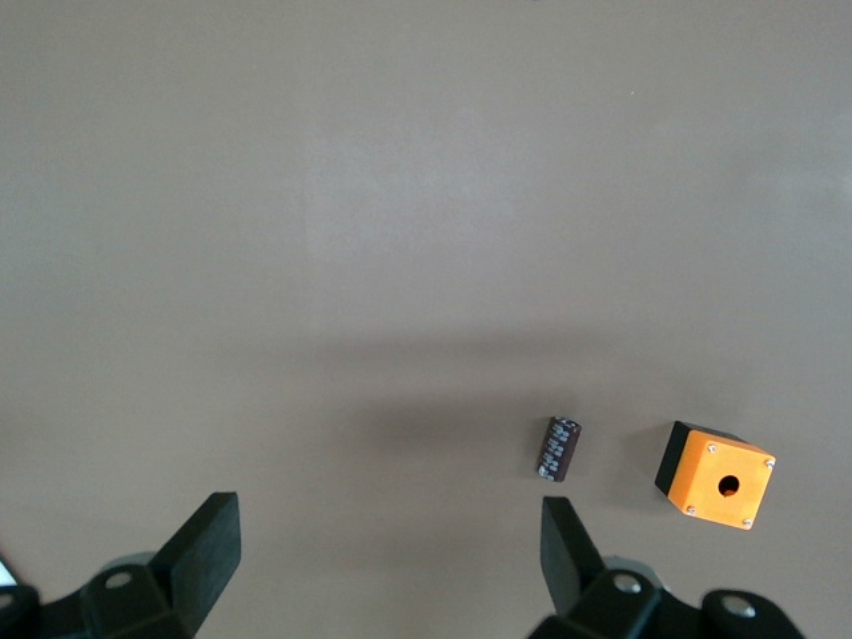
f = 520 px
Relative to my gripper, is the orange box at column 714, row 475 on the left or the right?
right
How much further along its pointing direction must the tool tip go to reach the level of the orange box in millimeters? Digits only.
316
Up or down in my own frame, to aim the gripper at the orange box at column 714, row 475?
down
